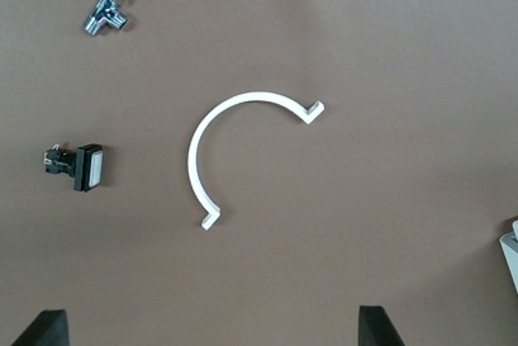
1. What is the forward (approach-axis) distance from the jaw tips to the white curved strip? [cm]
40.6 cm
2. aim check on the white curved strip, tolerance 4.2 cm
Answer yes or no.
no
